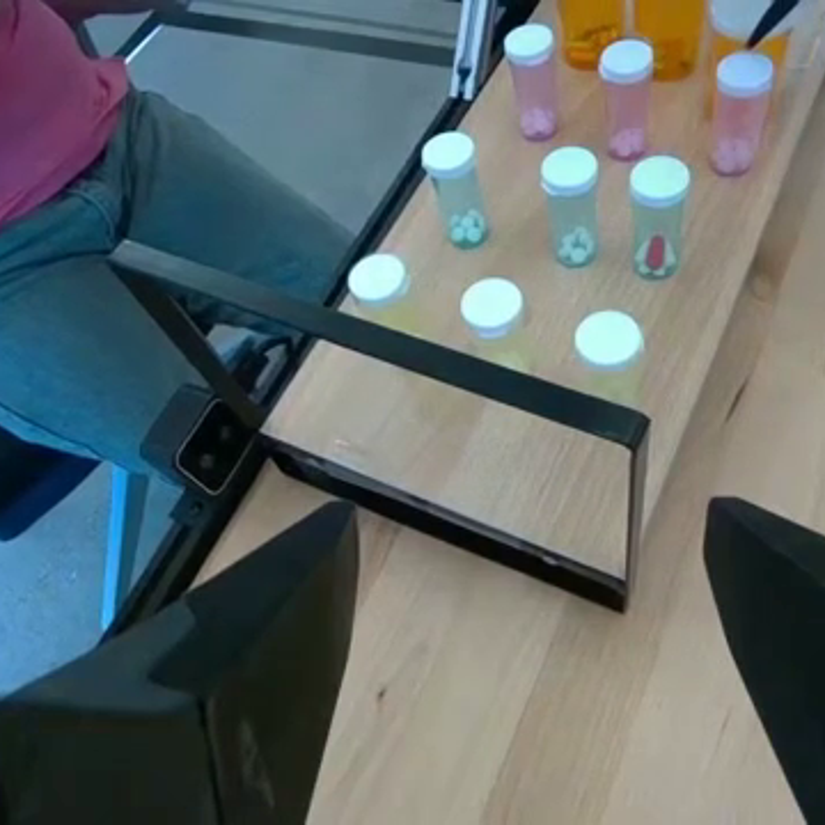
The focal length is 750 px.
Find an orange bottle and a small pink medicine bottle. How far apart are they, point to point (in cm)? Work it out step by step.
Orange bottle: pixel (670, 37), depth ≈ 43.4 cm
Small pink medicine bottle: pixel (745, 69), depth ≈ 36.3 cm
Gap across the image ≈ 5.4 cm
Depth gap = 43.4 - 36.3 = 7.1 cm
Total distance = sqrt(gap across the image^2 + depth gap^2) = sqrt(5.4^2 + 7.1^2) = 8.9 cm
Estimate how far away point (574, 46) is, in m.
0.471
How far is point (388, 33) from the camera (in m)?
2.010
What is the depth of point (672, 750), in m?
0.322
